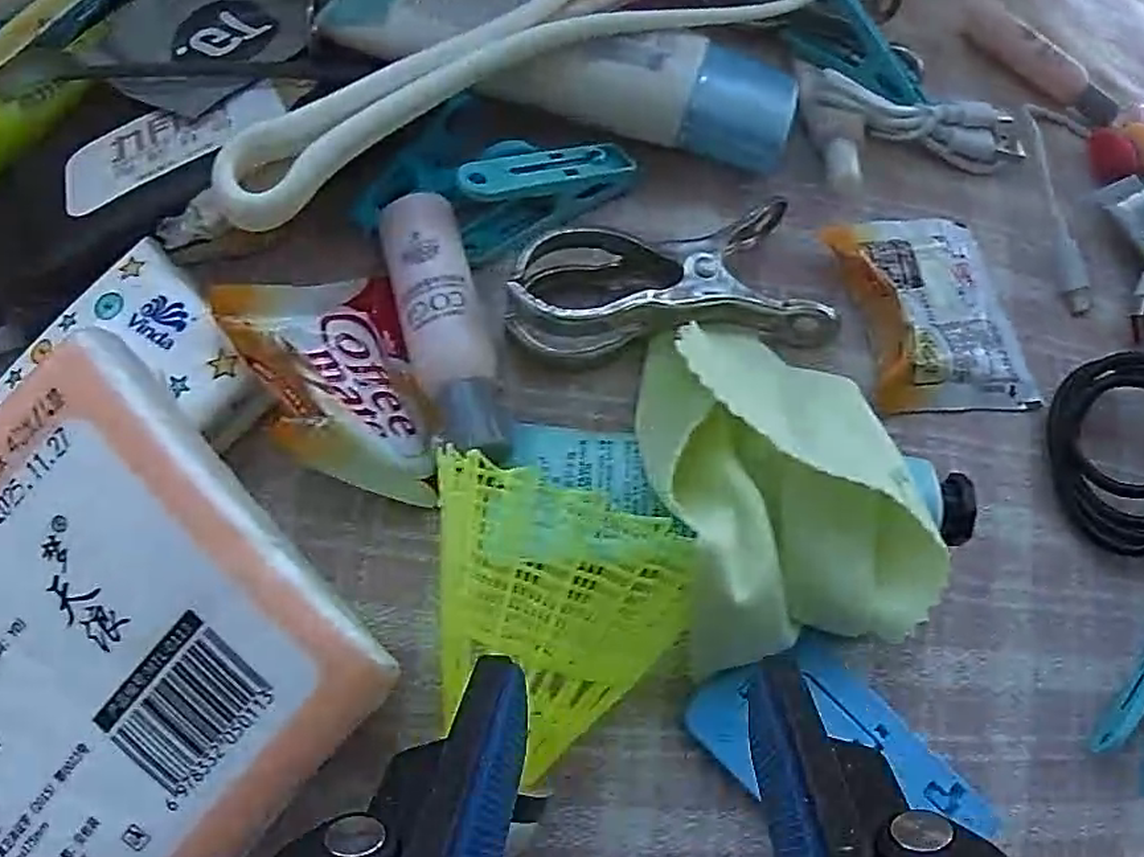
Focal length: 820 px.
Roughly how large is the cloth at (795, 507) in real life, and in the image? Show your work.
True size ≈ 6.2 cm
Edge pixels: (756, 339), (824, 629)
Size in the image = sqrt((824 - 756)^2 + (629 - 339)^2) = 298 px
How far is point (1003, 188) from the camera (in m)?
0.245
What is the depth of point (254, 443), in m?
0.179
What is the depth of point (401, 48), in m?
0.197
